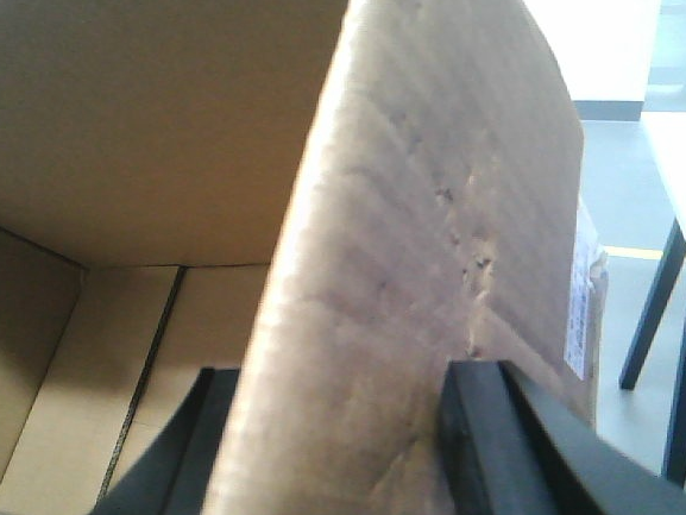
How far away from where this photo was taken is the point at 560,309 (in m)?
0.182

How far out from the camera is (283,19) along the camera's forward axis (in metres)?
0.197

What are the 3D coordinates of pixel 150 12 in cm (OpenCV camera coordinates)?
(-6.8, -8.7, 20.9)

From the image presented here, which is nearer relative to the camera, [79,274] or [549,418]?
[549,418]

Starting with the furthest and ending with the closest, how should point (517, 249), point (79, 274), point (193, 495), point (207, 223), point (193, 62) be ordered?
point (79, 274) > point (207, 223) > point (193, 62) > point (517, 249) > point (193, 495)

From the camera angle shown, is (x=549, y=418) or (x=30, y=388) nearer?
(x=549, y=418)

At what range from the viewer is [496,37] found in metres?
0.141

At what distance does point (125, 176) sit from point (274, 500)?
0.294 meters

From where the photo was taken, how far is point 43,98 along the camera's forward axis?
26.9 centimetres

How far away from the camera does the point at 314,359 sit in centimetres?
8.4

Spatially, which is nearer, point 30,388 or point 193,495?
point 193,495

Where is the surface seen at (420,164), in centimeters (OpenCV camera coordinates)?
(1.5, -1.8, 11.2)

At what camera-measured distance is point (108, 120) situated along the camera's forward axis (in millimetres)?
284

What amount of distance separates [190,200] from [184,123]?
0.080m

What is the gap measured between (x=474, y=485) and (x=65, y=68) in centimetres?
23.9

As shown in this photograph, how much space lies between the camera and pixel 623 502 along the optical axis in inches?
2.58

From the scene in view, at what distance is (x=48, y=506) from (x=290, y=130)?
290 mm

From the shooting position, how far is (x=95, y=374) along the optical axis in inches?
16.62

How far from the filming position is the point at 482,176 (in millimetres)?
134

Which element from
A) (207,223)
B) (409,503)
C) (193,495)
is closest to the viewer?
(193,495)

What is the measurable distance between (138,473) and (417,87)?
3.20 inches

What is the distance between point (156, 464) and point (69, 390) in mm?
383

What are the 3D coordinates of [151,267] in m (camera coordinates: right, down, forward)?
(-0.145, 0.007, 0.448)
